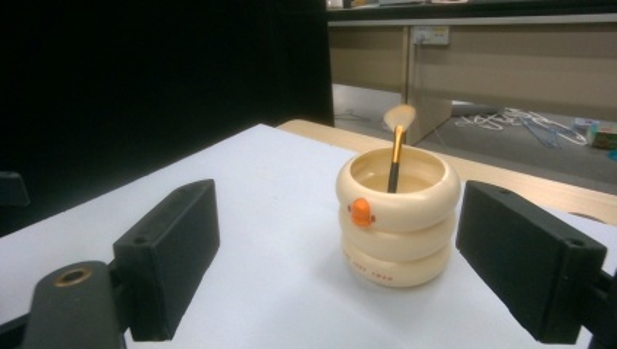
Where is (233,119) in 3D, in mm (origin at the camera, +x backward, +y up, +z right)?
(-1285, 221, -302)

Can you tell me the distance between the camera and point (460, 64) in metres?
1.494

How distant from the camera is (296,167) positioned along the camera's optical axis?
495mm

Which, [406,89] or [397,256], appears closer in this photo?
[397,256]

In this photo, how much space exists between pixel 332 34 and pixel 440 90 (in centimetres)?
70.3

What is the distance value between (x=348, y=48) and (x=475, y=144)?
0.927 metres

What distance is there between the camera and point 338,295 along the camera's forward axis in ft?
0.932

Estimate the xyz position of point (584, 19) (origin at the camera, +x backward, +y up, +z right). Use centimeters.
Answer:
(-111.0, 54.6, 97.3)

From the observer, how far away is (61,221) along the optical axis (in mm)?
434

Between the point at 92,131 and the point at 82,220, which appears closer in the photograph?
the point at 82,220

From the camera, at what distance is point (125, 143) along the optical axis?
3.121 ft

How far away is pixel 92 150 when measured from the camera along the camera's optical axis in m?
0.882

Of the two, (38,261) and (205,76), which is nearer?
(38,261)

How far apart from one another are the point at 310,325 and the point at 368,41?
5.666 feet

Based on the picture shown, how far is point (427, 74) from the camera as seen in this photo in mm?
1617

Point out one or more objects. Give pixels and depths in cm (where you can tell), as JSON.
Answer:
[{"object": "brush", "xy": [396, 146]}, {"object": "cup", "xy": [397, 217], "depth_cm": 23.6}]

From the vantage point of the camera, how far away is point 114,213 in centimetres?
44.0

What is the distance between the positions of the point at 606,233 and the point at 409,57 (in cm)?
146.4
